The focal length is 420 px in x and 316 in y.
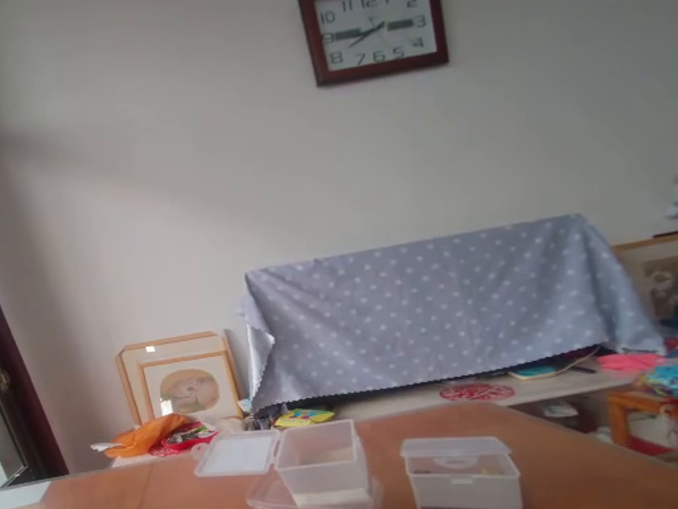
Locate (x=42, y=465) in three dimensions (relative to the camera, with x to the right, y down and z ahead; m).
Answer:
(-1.114, 1.046, 1.203)

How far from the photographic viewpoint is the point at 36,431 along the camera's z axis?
4.082 feet

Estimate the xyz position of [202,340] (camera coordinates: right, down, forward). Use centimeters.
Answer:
(-55.1, 45.4, 162.3)

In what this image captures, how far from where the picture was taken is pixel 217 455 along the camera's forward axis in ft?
1.637

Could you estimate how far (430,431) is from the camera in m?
0.802

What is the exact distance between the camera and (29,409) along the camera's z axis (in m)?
1.263

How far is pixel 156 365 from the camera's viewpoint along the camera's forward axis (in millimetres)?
1576

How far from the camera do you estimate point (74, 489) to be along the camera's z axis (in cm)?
62.5

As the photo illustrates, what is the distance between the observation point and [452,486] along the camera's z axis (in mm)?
485

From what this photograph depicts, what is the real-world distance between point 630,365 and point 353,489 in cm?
162.7

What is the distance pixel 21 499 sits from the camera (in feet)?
1.960

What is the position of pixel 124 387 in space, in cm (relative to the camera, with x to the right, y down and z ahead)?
(-90.2, 72.9, 154.5)

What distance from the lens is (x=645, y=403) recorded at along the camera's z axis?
62.14 inches
